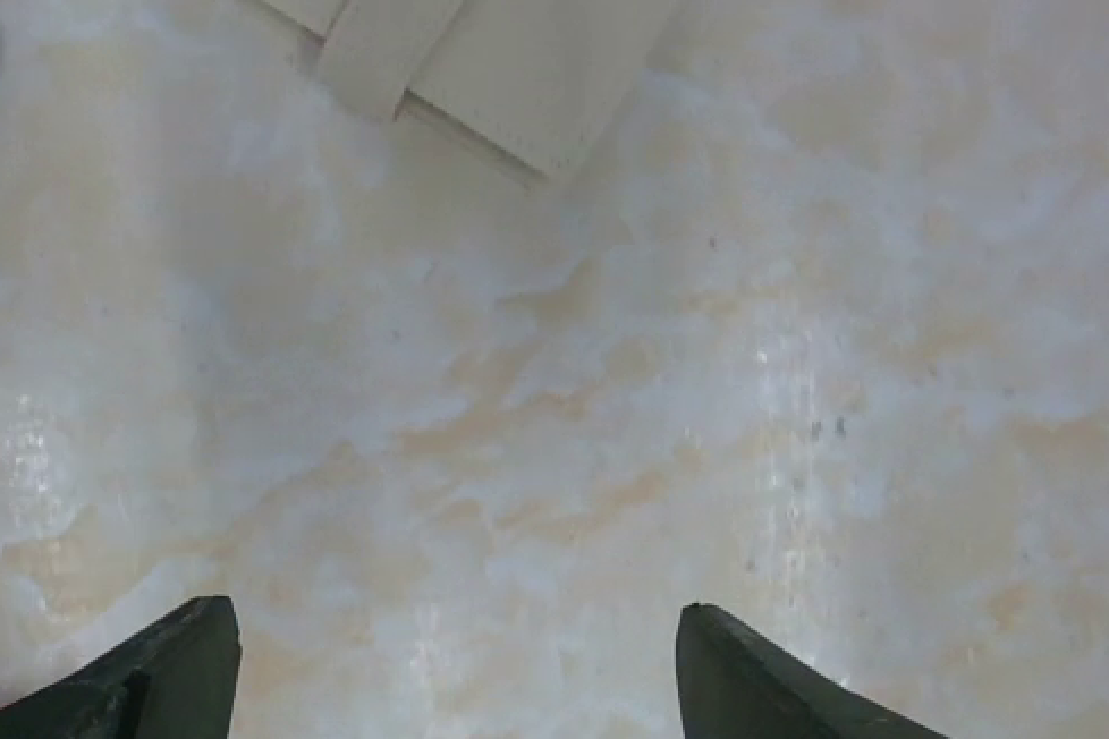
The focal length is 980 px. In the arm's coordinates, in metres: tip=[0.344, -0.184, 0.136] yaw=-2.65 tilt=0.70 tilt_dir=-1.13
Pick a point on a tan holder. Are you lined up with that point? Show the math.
Tan holder: pixel (395, 17)
Spot straight below the gripper: (432, 501)
Error right in the picture ≈ -0.009 m
Error up in the picture ≈ 0.116 m
Picture right, in the arm's axes = (cos(yaw), sin(yaw)) = (cos(-2.65), sin(-2.65)) = (-0.882, -0.472)
Picture up, in the arm's axes = (-sin(yaw), cos(yaw)) = (0.472, -0.882)
Move = error right · picture right + error up · picture up = -0.009 · (-0.882, -0.472) + 0.116 · (0.472, -0.882) = (0.063, -0.098) m
New position = tip + move = (0.344, -0.184) + (0.063, -0.098) = (0.407, -0.282) m
Distance to move = √(0.063² + (-0.098)²) = 0.117 m
Lined up (within 0.02 m)? 0.117 ≥ 0.02, so no
